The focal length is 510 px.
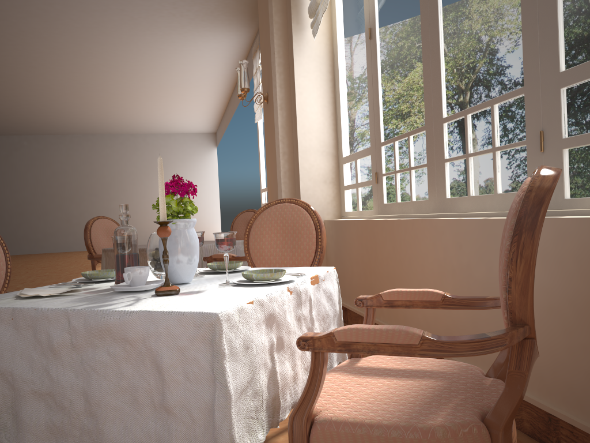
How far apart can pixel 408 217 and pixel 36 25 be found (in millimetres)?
7431

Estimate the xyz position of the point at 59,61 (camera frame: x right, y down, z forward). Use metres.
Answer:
(-4.49, -3.16, 9.71)

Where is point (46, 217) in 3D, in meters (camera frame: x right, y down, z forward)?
(-8.43, -0.34, 17.37)

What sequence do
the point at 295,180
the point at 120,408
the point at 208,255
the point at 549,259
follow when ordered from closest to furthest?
the point at 120,408 → the point at 549,259 → the point at 208,255 → the point at 295,180

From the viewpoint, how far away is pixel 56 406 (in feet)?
3.59

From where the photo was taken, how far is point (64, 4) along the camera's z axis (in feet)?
23.7

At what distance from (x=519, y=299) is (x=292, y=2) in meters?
3.92

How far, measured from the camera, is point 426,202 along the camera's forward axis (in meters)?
2.87

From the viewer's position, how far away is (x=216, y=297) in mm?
1131

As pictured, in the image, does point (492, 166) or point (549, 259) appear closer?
point (549, 259)

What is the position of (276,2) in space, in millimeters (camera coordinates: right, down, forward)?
(-163, -1959, 4439)

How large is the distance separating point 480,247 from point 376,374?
3.33ft

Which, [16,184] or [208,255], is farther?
[16,184]

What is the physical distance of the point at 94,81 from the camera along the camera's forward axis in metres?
11.2

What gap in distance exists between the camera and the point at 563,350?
1.68m

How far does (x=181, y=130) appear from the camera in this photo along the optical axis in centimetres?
1777

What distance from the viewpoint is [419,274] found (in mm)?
2665

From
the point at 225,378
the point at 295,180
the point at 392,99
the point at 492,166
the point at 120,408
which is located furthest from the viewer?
the point at 295,180

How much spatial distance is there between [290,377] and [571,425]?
1040 mm

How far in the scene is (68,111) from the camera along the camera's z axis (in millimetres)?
13977

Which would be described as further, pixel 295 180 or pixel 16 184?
pixel 16 184

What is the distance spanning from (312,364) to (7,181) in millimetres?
18817

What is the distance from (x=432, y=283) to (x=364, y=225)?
96cm
